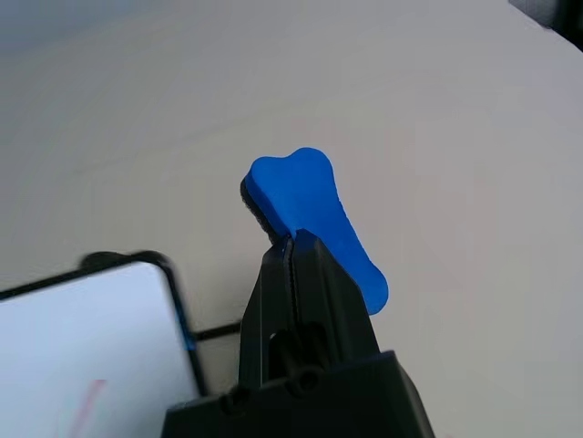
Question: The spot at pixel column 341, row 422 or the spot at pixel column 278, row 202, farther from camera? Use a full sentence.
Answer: Of the spot at pixel column 341, row 422 and the spot at pixel column 278, row 202, the camera is farther from the spot at pixel column 278, row 202.

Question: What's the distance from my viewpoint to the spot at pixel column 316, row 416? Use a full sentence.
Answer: The depth of the spot at pixel column 316, row 416 is 2.3 inches.

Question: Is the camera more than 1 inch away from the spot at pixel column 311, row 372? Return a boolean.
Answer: True

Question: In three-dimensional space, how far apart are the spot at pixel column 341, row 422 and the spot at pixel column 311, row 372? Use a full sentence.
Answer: The distance of the spot at pixel column 341, row 422 from the spot at pixel column 311, row 372 is about 0.4 inches.

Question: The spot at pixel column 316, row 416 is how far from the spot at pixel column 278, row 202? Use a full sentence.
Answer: distance from the spot at pixel column 278, row 202 to the spot at pixel column 316, row 416 is roughly 3.3 inches

